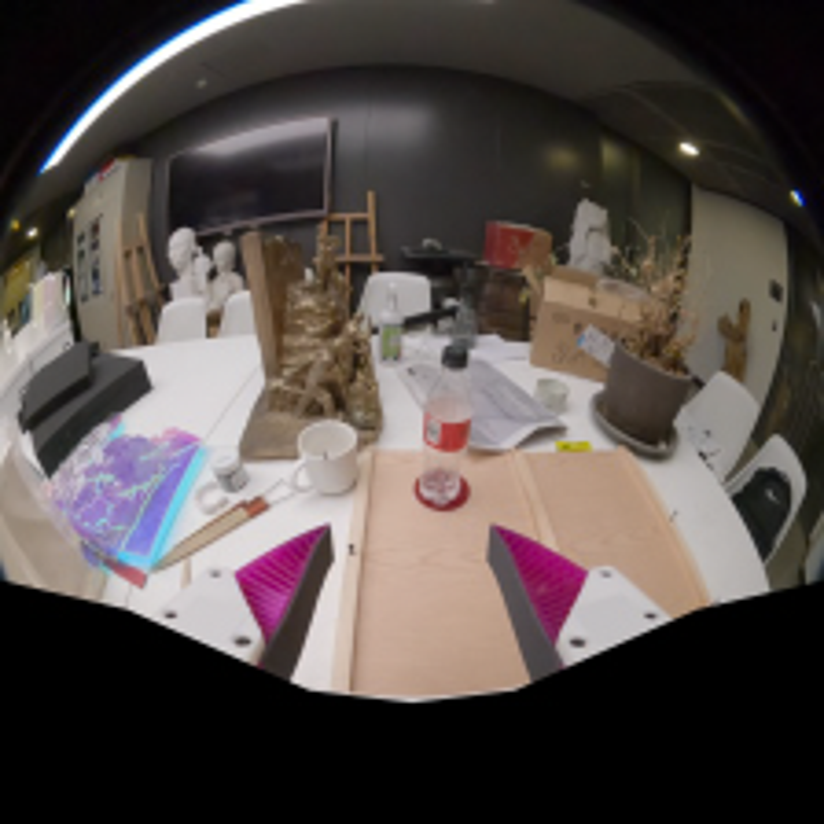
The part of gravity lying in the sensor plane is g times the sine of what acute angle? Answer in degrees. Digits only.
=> 56
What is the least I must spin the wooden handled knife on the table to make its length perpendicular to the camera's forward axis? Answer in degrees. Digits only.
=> 47
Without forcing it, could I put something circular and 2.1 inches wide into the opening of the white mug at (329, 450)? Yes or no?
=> Yes.
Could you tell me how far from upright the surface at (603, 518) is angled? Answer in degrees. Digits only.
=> 90
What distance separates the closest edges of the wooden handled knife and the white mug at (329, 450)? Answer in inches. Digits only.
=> 1.7
